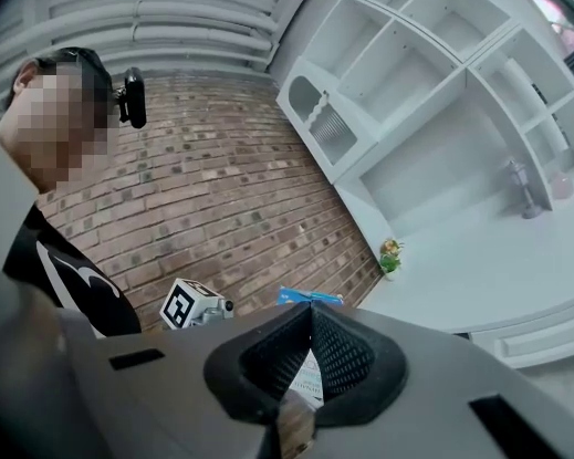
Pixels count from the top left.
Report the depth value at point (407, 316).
Estimated at 34.6 centimetres.
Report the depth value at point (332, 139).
Estimated at 68.2 centimetres.
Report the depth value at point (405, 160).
Estimated at 69.3 centimetres.
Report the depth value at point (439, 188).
Estimated at 60.2 centimetres.
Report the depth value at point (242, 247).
Estimated at 62.0 centimetres.
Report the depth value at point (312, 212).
Estimated at 82.2 centimetres.
